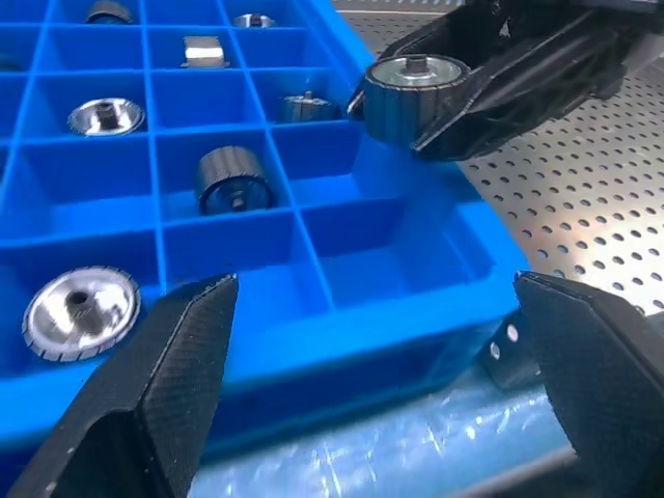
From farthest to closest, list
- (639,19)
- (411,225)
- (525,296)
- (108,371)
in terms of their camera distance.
(411,225) > (639,19) > (525,296) > (108,371)

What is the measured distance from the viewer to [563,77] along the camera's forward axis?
124mm

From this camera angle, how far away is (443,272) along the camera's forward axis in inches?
6.49

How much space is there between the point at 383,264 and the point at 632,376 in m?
0.137

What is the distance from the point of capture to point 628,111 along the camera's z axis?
0.378 m

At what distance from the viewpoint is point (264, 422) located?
5.42 inches

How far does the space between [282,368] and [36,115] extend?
18.3cm

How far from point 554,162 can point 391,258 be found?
18.3 cm

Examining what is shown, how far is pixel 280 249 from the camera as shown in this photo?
180 millimetres

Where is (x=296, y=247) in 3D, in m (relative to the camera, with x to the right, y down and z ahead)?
(-0.016, -0.002, 0.171)

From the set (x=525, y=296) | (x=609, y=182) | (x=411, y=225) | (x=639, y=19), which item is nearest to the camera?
(x=525, y=296)

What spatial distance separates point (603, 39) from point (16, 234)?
0.212 m

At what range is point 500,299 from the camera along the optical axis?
0.128 m

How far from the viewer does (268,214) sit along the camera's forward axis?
0.164 meters

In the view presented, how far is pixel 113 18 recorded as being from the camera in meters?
0.259

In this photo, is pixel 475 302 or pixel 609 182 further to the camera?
pixel 609 182

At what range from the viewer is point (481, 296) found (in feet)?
0.416

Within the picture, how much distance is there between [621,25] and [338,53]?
14.9 cm

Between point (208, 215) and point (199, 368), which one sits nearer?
point (199, 368)

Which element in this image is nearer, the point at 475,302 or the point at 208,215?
the point at 475,302

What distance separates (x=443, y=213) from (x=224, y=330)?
10.0 centimetres

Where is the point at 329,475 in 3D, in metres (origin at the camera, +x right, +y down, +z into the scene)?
(-0.002, 0.076, 0.138)

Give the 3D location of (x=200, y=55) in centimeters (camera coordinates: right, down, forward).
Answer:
(-8.0, -11.7, 24.3)
